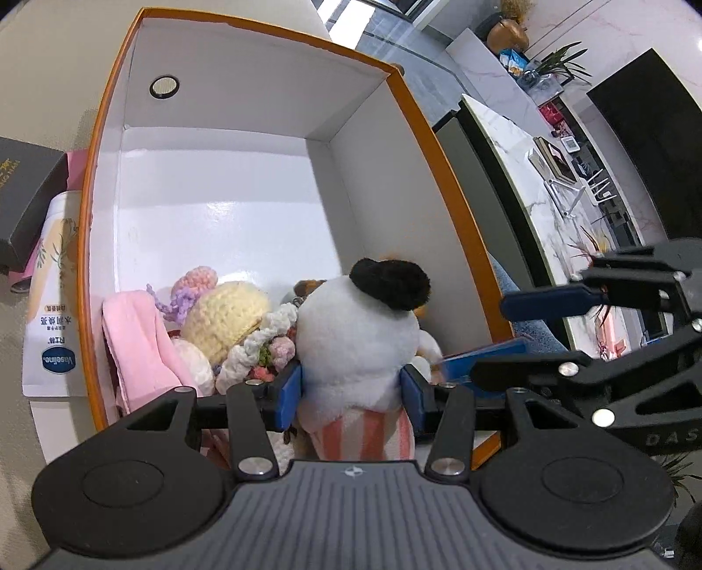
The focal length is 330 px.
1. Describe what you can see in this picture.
A black gripper with blue fingertips is closed around a white plush toy with a black ear, inside a white-lined box with orange edges that also holds crocheted items and a pink cloth item.
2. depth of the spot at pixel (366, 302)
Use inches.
Maybe 5.3 in.
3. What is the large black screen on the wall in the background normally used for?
It is normally used for watching shows and videos.
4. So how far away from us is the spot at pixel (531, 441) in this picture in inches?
The camera is 2.4 in from the spot at pixel (531, 441).
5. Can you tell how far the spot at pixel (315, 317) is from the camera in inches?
Looks like 5.3 in.
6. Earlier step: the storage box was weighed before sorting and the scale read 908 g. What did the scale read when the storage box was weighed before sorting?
908 g
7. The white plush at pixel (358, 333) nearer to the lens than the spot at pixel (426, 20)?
yes
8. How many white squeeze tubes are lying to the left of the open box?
One
